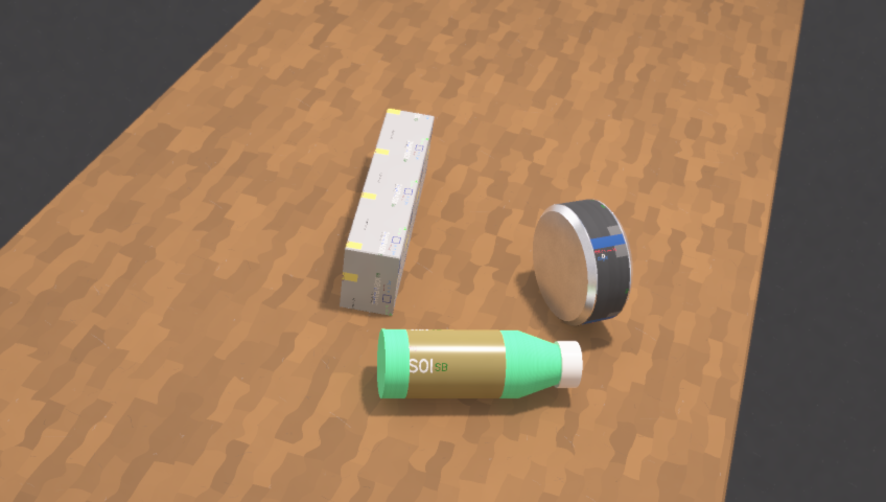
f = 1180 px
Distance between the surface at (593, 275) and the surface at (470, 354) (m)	0.104
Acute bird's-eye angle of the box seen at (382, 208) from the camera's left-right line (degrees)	83
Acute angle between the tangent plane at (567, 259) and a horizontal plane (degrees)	90
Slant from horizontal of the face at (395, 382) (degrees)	78
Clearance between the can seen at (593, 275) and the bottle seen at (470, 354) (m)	0.028
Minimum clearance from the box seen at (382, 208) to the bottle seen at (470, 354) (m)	0.047
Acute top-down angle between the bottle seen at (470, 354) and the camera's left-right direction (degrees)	7
